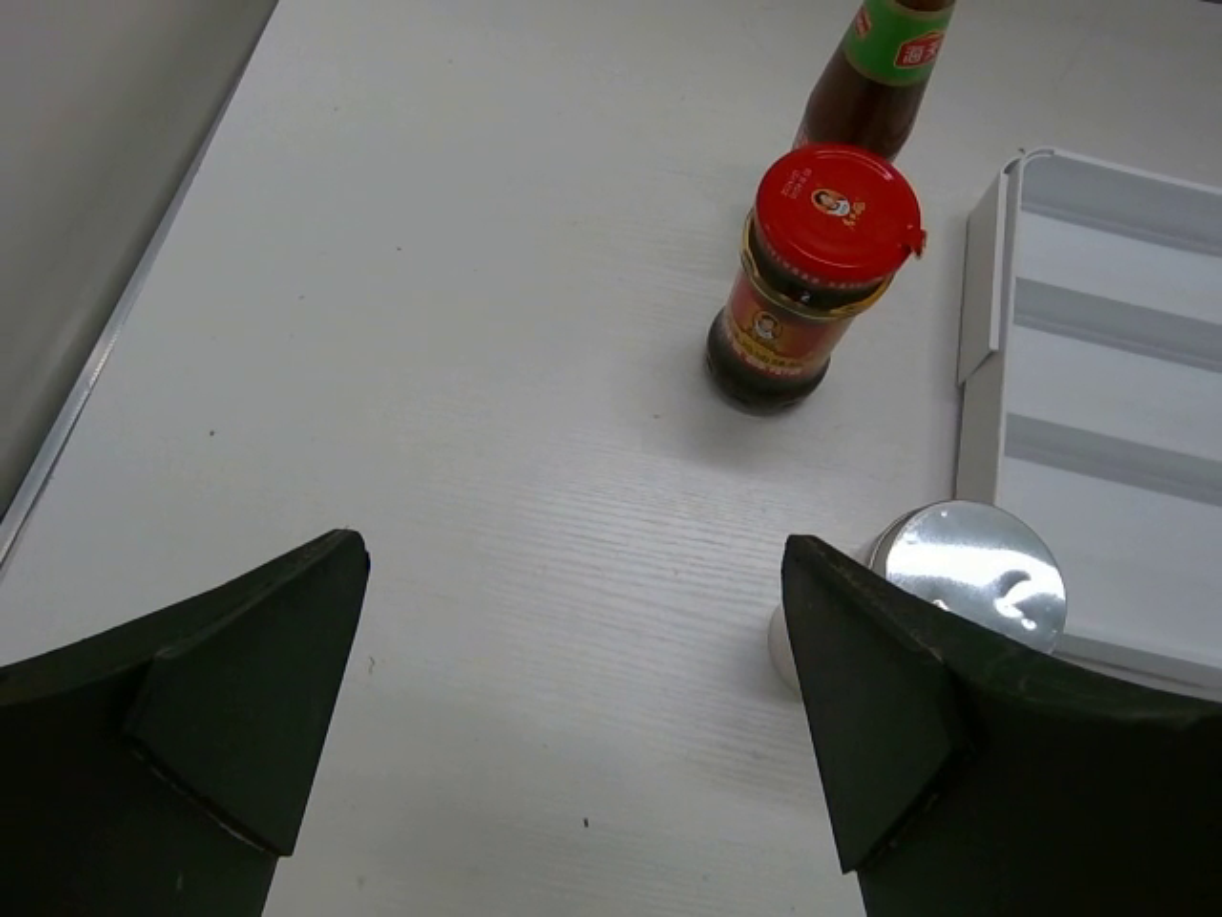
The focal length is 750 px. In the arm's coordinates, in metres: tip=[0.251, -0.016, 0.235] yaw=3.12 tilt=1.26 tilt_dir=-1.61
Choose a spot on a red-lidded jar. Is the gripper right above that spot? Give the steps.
Red-lidded jar: pixel (833, 224)
Spot straight below the gripper: (556, 674)
Error right in the picture ~ 0.102 m
Error up in the picture ~ 0.154 m
Picture right, in the arm's axes = (cos(yaw), sin(yaw)) = (cos(3.12), sin(3.12)) = (-1.000, 0.022)
Picture up, in the arm's axes = (-sin(yaw), cos(yaw)) = (-0.022, -1.000)
Move = error right * picture right + error up * picture up = 0.102 * (-1.000, 0.022) + 0.154 * (-0.022, -1.000) = (-0.105, -0.152) m
New position = tip + move = (0.251, -0.016) + (-0.105, -0.152) = (0.146, -0.168) m
Length of the move = sqrt((-0.105)**2 + (-0.152)**2) = 0.185 m
Lined up (within 0.02 m)? 0.185 >= 0.02, so no
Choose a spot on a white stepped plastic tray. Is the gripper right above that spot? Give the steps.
White stepped plastic tray: pixel (1093, 281)
Spot straight below the gripper: (556, 674)
Error right in the picture ~ 0.308 m
Error up in the picture ~ 0.223 m
Picture right, in the arm's axes = (cos(yaw), sin(yaw)) = (cos(3.12), sin(3.12)) = (-1.000, 0.022)
Picture up, in the arm's axes = (-sin(yaw), cos(yaw)) = (-0.022, -1.000)
Move = error right * picture right + error up * picture up = 0.308 * (-1.000, 0.022) + 0.223 * (-0.022, -1.000) = (-0.313, -0.216) m
New position = tip + move = (0.251, -0.016) + (-0.313, -0.216) = (-0.062, -0.232) m
Length of the move = sqrt((-0.313)**2 + (-0.216)**2) = 0.380 m
Lined up (within 0.02 m)? 0.380 >= 0.02, so no
